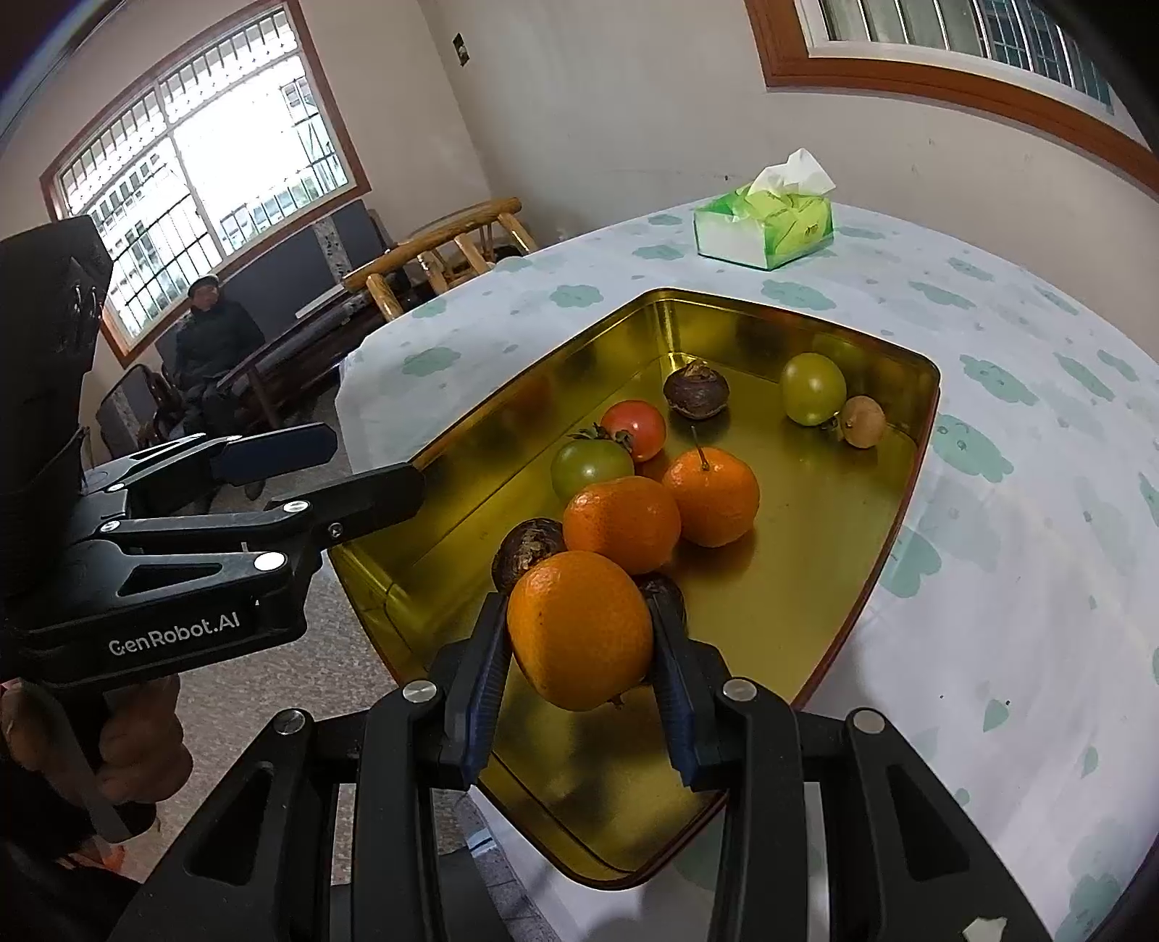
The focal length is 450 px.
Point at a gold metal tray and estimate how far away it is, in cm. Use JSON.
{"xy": [589, 786], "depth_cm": 12.6}
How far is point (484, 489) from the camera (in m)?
0.226
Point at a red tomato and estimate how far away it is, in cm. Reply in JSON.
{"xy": [634, 417], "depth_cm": 20.4}
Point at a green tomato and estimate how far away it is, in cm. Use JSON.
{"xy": [810, 380], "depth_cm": 18.9}
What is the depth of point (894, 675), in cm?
11.9
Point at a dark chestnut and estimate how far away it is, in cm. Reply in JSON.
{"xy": [694, 390], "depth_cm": 21.9}
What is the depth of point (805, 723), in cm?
6.9
